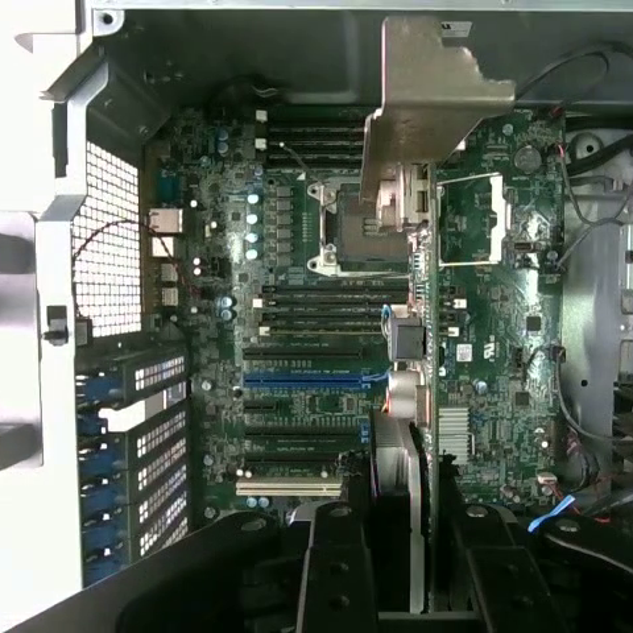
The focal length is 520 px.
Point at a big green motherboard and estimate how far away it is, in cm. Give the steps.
Position in the image: (289, 280)
Endpoints: (171, 315), (560, 300)
Apparent size = √((560 − 171)² + (315 − 300)²) = 389 px
Actual size ≈ 29.6 cm
Depth = focal length × actual size / apparent size = 520 × 29.6 / 389 = 39.6 cm
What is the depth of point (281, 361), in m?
0.396
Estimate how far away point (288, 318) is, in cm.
39.3
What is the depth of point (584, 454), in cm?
40.1
